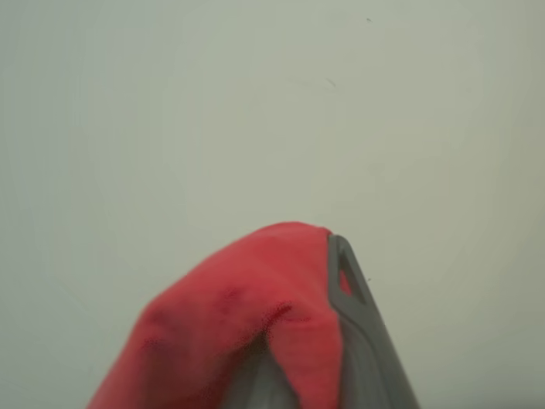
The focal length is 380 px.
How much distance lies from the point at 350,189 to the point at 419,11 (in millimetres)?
264

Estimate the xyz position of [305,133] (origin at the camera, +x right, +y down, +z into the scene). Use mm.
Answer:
(48, -100, 543)

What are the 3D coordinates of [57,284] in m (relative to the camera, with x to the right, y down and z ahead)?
(-0.283, 0.108, 0.542)

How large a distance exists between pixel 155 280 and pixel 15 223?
0.181 metres

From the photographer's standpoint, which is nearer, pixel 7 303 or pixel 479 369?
pixel 7 303

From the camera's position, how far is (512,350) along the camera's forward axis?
65.3 centimetres

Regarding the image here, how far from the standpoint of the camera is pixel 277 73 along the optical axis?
52.3 centimetres

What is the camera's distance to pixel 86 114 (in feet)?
1.682

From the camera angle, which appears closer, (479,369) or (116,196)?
(116,196)

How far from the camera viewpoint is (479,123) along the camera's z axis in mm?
560

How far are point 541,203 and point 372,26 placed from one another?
0.420 metres

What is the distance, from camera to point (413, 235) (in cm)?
58.8

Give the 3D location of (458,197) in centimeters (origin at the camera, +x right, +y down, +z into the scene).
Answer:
(30.5, -1.3, 58.4)

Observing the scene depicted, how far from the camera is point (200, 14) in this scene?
50.1 centimetres

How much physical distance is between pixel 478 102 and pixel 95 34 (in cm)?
52.6

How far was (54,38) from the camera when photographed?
49.3 cm

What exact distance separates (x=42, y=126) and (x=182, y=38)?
20.1 centimetres

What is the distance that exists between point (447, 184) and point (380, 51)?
0.228 metres

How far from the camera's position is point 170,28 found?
0.502 metres

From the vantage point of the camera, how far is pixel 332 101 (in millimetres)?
536

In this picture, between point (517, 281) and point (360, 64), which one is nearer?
point (360, 64)
